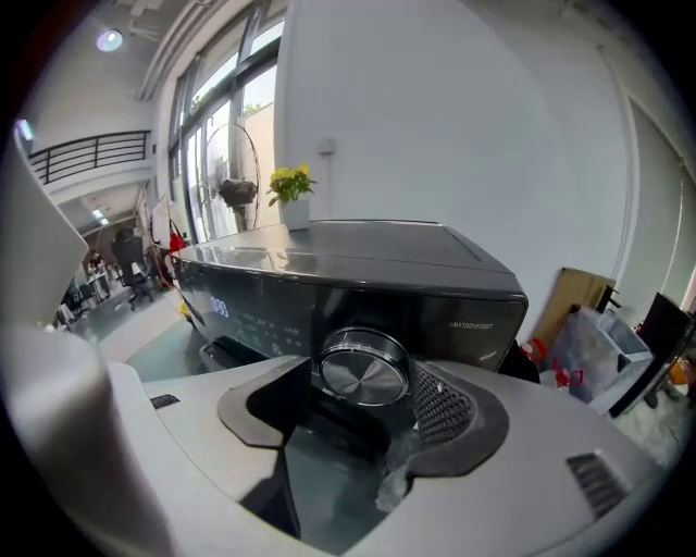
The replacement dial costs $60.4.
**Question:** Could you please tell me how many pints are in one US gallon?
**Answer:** 8 pints

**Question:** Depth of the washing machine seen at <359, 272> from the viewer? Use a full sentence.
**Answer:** The washing machine seen at <359, 272> is at a depth of 0.103 meters.

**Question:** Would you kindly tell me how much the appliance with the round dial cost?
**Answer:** I'm sorry, but the photo can't show what the appliance cost.

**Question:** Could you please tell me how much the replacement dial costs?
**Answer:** $60.4

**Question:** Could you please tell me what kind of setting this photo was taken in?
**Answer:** An indoor room with large windows

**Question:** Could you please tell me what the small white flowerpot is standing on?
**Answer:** On top of the dark appliance

